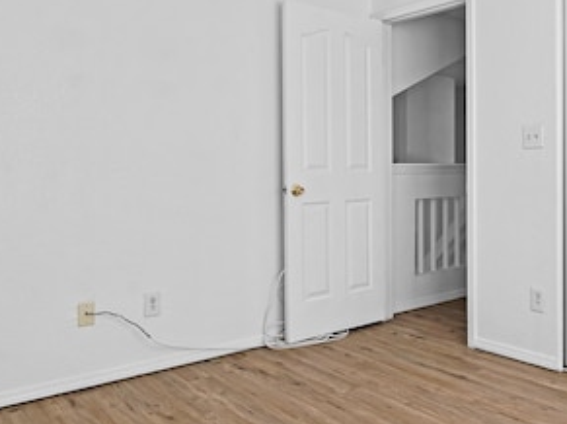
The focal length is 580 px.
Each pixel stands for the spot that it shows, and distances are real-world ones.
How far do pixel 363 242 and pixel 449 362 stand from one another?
102cm

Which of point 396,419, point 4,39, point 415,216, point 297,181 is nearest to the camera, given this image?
point 396,419

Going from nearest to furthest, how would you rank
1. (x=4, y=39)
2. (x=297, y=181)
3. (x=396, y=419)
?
(x=396, y=419) → (x=4, y=39) → (x=297, y=181)

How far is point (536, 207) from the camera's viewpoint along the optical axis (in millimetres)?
2828

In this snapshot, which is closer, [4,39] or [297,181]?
[4,39]

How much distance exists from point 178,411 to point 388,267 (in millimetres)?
1739

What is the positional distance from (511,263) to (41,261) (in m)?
2.29

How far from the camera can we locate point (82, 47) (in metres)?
3.00

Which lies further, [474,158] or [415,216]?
[415,216]

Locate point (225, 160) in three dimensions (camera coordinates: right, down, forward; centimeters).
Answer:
(-30, -30, 341)

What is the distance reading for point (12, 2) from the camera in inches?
112

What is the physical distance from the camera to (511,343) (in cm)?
302

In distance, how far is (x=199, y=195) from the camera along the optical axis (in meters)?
3.34

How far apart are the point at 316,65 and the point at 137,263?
151 centimetres

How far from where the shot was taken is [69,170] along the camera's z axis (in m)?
3.00

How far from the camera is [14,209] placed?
2.89 meters

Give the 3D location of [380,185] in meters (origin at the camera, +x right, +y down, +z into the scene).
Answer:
(0.66, -0.18, 3.83)

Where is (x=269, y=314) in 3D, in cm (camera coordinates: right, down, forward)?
(-5, 60, 359)

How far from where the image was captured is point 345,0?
3.79m

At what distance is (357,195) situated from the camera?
146 inches

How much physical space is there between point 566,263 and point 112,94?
243 cm

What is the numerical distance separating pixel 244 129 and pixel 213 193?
41cm

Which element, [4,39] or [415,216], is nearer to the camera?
[4,39]
